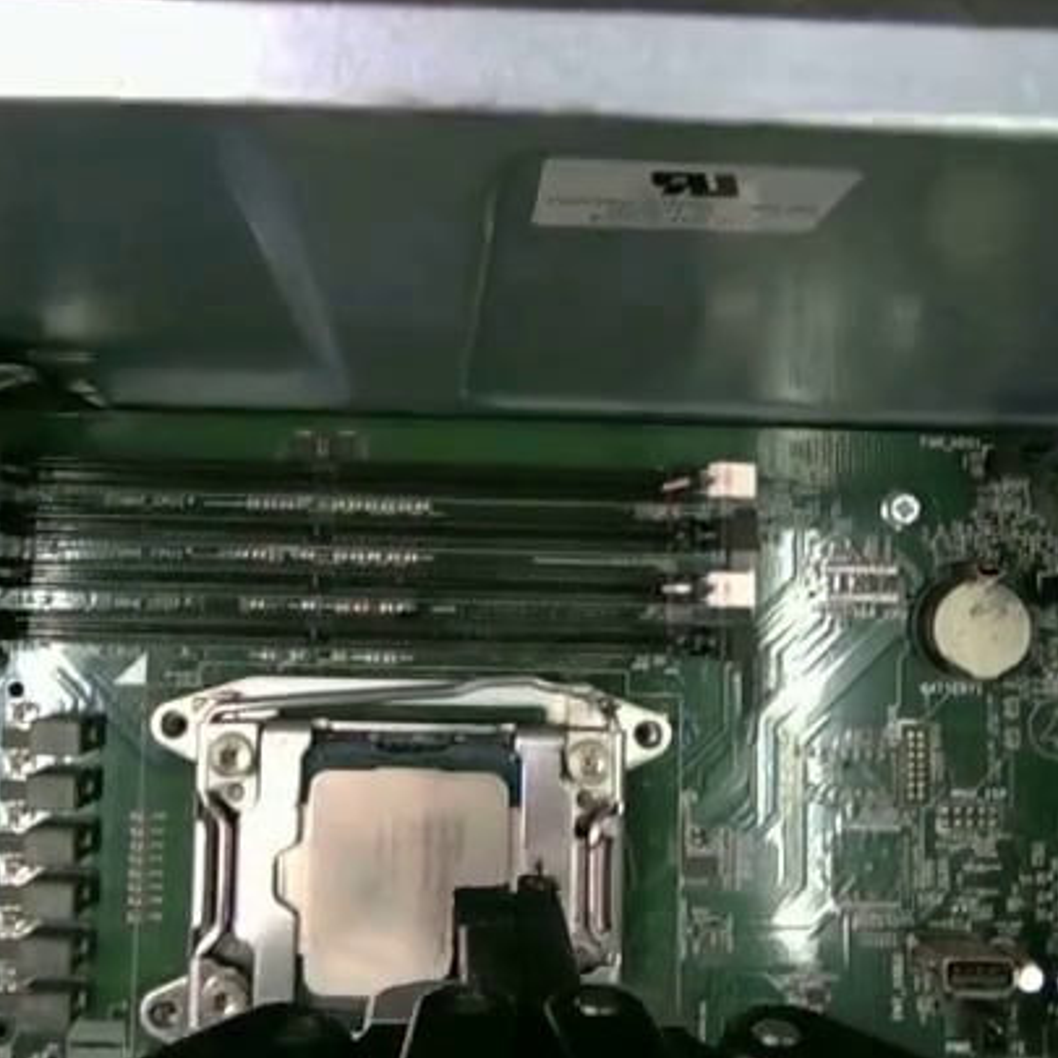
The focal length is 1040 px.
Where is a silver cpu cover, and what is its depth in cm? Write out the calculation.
Pixel: (359, 800)
Edge pixels: (197, 858), (620, 858)
Size in pixels = 620 - 197 = 423 px
Actual size ≈ 8.1 cm
Depth = focal length · actual size / size in pixels = 1040 · 8.1 / 423 = 19.9 cm
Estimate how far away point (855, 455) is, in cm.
21.3
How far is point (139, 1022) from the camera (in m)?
0.200
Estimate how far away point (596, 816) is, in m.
0.200
